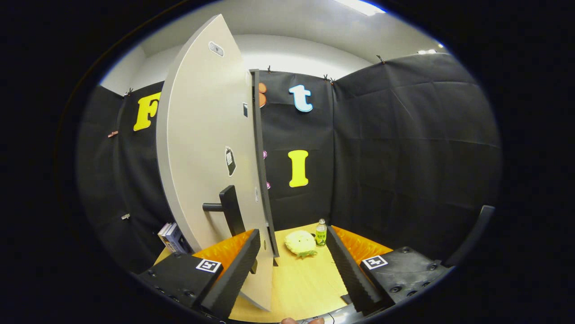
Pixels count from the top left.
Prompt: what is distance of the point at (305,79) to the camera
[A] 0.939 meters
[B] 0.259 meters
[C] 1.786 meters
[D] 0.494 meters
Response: A

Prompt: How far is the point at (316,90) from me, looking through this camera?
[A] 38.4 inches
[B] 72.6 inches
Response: A

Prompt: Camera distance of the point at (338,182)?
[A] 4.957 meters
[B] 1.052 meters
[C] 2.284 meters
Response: B

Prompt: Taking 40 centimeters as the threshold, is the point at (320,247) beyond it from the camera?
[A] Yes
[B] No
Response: A

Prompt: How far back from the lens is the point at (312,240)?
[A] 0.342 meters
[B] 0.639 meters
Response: B

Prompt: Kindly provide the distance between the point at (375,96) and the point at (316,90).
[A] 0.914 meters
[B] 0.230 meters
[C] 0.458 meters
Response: C

